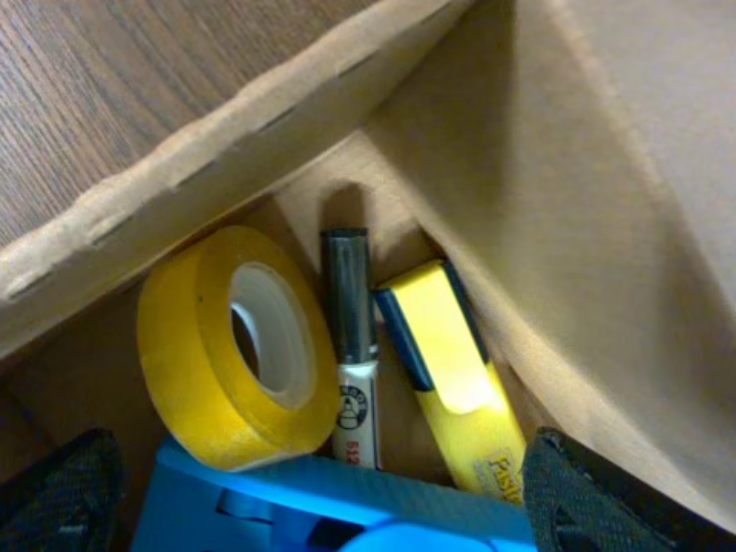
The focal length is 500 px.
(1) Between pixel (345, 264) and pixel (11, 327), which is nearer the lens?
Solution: pixel (11, 327)
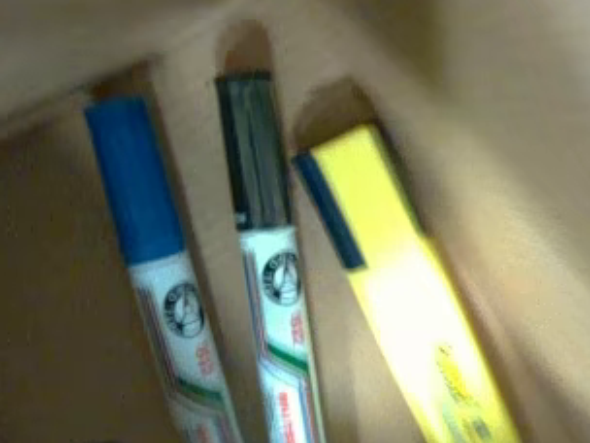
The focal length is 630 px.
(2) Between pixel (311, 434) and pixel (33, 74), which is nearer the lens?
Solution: pixel (33, 74)
